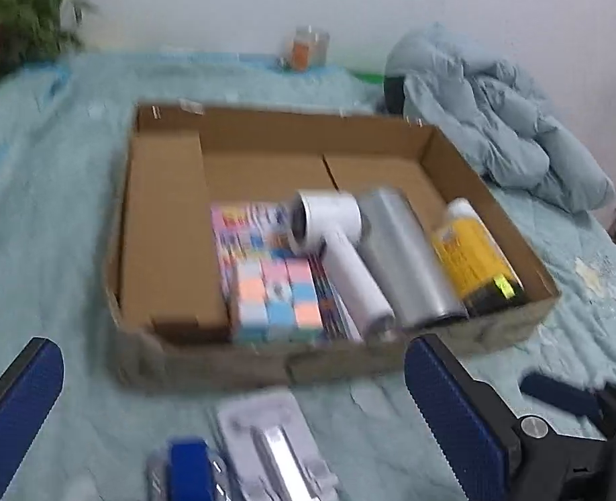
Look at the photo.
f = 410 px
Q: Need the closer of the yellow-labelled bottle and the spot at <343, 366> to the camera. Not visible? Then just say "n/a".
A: The spot at <343, 366>.
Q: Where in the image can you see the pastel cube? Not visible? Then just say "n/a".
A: <280, 295>
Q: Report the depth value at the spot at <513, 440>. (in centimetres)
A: 7.0 cm.
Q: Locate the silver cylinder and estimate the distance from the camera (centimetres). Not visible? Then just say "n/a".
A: <410, 266>, 38.7 cm
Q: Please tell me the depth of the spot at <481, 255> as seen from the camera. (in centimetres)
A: 41.0 cm.
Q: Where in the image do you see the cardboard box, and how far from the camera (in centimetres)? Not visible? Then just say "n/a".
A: <165, 360>, 28.8 cm
